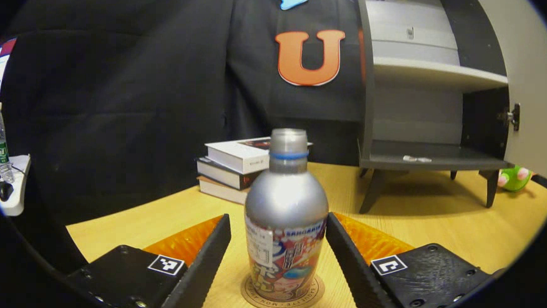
[request] Tell me how far into the scene the bottle at x=285, y=216 sits, measured from the camera. Roughly is fine. Tell me briefly.
[reply] 117 mm, roughly.
[request] Please report the distance between the lens and point x=152, y=106. Roughly is fine. Tell me briefly.
[reply] About 674 mm.
[request] Check which of point x=178, y=229 and point x=174, y=166 is farther from the camera. Answer in a sentence.
[reply] Point x=174, y=166, it's more distant.
[request] Estimate the distance that separates the bottle at x=285, y=216 and point x=131, y=143. Roughly is fine. Tell me briefly.
[reply] 799 mm
[request] what's the real distance point x=234, y=178 to point x=178, y=229
Roughly is fine. Answer in a sentence.
[reply] They're about 175 mm apart.
[request] depth from camera for point x=272, y=124
Roughly is fine. Tell me briefly.
[reply] Approximately 837 mm.
[request] What depth would a depth sensor at the camera report for point x=234, y=178? Roughly is fine. Tell me briefly.
[reply] About 426 mm.
